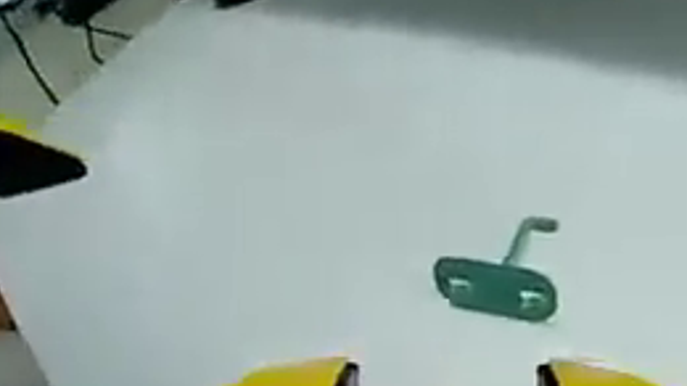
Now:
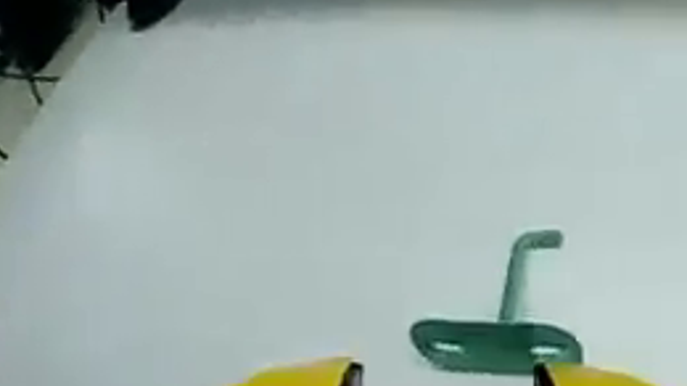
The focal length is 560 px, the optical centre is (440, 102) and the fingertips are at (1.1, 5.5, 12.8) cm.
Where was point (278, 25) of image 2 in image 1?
[351, 30]
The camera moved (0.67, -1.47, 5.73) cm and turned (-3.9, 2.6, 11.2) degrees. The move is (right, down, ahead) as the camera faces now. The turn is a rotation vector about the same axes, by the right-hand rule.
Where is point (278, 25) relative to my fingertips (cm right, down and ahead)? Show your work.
In image 1: (351, 30)
Lens distortion: too large to triangulate
Depth by eye ≈ 30.1 cm
Right of the camera ≈ -9.0 cm
Down from the camera ≈ -4.3 cm
Offset = (right, down, depth) − fingertips = (-9.0, -4.3, 30.1) − (1.1, 5.5, 12.8) = (-10.1, -9.8, 17.3) cm
If I closed now, would that point be between the fingertips? no
